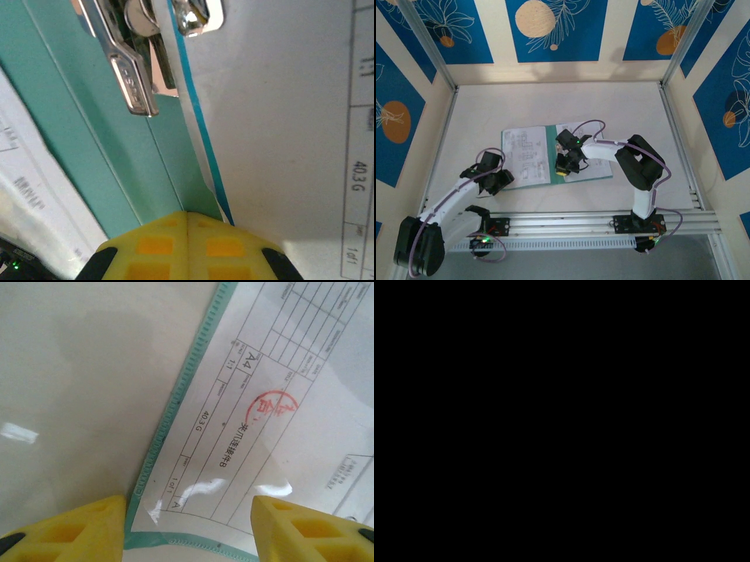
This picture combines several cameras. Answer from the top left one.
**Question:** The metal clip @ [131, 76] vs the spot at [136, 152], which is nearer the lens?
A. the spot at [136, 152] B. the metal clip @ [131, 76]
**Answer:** B

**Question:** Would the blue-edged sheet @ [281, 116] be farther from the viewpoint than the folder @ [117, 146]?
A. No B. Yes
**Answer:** A

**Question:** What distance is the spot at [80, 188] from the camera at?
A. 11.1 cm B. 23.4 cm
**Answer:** A

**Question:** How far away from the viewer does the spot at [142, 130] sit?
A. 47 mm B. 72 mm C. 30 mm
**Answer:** B

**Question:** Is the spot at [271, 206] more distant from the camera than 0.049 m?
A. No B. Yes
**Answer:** B

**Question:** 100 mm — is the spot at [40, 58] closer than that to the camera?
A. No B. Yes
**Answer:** B

